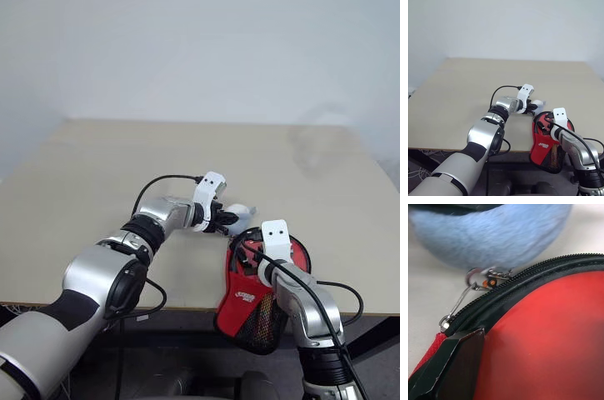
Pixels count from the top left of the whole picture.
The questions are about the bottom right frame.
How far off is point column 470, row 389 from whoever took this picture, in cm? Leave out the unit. 8.0
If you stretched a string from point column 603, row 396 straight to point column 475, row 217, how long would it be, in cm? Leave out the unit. 9.4
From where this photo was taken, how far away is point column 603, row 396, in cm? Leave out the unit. 8.2
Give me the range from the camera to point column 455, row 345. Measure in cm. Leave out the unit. 7.3
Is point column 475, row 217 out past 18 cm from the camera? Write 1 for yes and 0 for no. 0
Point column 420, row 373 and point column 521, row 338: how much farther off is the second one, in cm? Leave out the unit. 3.4
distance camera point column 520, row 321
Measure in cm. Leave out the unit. 10.1
